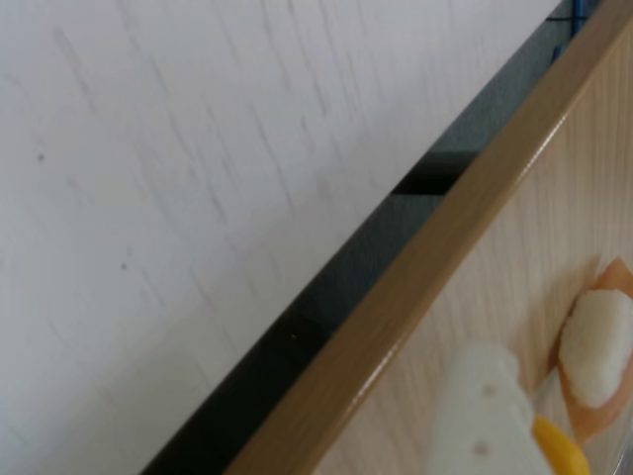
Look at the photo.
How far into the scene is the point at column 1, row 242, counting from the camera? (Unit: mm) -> 122 millimeters
